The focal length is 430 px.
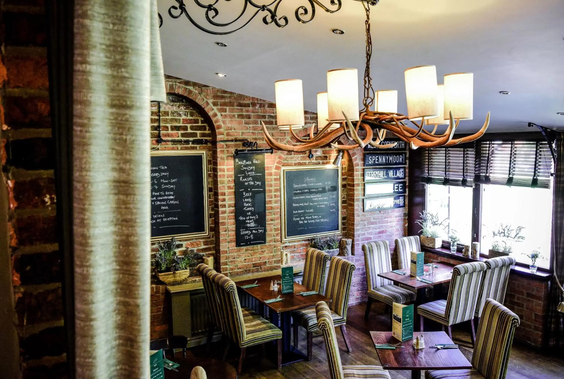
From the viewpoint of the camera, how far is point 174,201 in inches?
182

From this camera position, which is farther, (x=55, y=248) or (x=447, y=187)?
(x=447, y=187)

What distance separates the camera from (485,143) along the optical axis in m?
5.19

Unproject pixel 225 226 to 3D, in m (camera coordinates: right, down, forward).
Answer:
(-0.62, 0.40, 4.77)

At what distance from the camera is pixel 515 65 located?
2.79 m

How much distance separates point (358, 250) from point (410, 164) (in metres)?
1.45

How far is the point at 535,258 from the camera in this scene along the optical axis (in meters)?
4.63

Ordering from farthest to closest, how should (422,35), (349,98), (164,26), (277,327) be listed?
(277,327)
(164,26)
(422,35)
(349,98)

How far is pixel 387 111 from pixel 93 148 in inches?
88.4

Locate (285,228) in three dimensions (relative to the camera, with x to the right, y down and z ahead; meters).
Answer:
(0.04, 0.47, 5.22)

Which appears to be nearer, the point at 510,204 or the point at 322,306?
the point at 322,306

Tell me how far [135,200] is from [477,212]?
5456mm

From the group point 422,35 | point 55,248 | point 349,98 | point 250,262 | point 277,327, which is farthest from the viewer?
point 250,262

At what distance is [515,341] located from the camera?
4746mm

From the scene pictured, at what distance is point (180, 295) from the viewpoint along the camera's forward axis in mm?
4480

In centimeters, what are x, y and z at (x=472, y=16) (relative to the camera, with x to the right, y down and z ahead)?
(94, -86, 215)

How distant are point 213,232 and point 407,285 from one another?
2.20 meters

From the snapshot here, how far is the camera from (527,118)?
4195 millimetres

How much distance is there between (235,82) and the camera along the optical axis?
429cm

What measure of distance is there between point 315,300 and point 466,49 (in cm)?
258

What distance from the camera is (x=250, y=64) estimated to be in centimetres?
359

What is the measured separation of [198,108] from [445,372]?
340 cm

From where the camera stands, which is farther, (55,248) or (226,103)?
(226,103)
